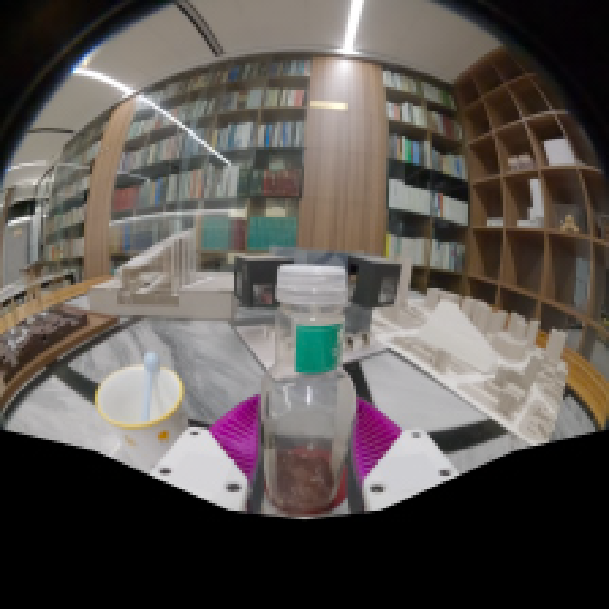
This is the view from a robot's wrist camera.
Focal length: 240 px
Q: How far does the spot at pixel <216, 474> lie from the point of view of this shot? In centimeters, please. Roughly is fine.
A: 7 centimeters
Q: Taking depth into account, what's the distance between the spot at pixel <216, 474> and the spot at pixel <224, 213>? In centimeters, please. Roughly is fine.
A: 219 centimeters
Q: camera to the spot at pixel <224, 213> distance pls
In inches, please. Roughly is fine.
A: 77 inches
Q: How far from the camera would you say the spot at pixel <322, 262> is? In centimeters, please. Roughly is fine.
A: 44 centimeters
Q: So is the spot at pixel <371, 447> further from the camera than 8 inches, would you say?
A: No
